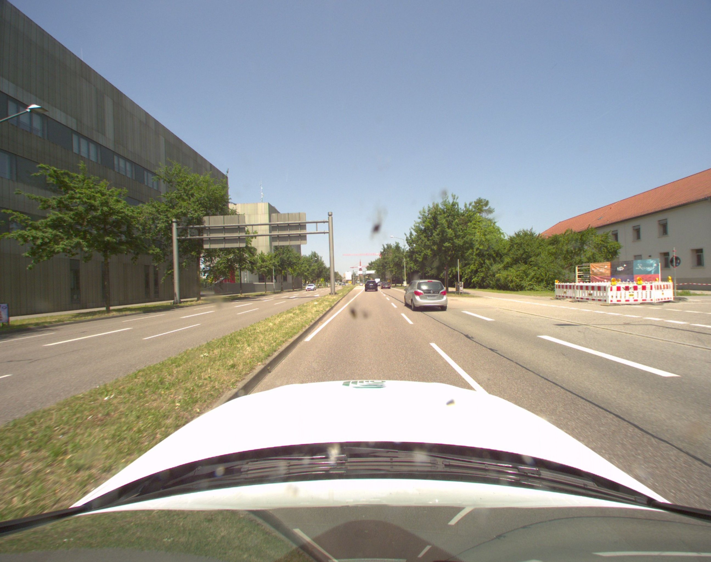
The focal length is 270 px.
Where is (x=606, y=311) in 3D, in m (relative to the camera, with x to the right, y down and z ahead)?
(10.60, 1.36, 11.48)

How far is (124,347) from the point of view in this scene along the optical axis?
7.04m

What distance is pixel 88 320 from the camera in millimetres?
15150

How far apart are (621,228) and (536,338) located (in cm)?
3968

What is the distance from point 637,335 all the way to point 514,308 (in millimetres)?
6573

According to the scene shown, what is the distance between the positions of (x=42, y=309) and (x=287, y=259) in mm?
37800

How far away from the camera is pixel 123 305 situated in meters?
26.8

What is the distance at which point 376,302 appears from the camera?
735 inches

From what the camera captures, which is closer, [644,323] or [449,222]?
[644,323]

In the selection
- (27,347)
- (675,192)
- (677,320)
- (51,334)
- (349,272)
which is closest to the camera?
(27,347)

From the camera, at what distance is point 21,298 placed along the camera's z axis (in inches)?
738

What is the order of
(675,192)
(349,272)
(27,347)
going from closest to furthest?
(27,347) < (675,192) < (349,272)

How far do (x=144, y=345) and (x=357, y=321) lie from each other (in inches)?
256

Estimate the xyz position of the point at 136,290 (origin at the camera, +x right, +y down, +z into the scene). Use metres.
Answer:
(-23.86, 1.15, 28.31)

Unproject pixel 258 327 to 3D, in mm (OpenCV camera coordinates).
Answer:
(-2936, 1362, 7668)

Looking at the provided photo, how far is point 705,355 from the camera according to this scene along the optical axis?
5137mm

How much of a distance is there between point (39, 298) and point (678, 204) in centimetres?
5645

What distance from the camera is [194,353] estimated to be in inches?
194

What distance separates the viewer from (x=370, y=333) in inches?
303

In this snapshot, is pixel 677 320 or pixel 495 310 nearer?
pixel 677 320

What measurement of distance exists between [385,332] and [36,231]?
22.5 meters

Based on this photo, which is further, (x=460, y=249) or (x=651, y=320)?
(x=460, y=249)

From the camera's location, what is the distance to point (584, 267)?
23.5 meters
